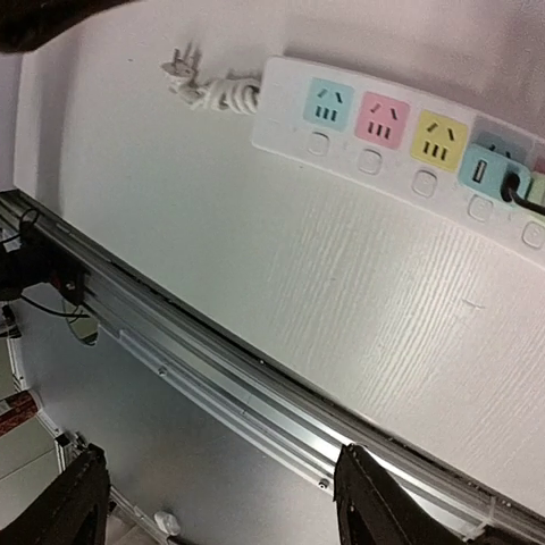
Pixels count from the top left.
- Gripper's trailing side when heading for the teal plug at column 483, row 170, camera view: left or right?
- Left.
- Is the teal plug at column 483, row 170's pixel column index in the image lower than the metal rail at column 242, row 392's?
- No.
- Would the camera flash's light be weaker by the time it reached the metal rail at column 242, row 392 than at the teal plug at column 483, row 170?
- Yes.
- Suppose a haze effect is added that grows stronger toward the top of the picture; which of the teal plug at column 483, row 170 or the metal rail at column 242, row 392 looks hazier?
- The teal plug.
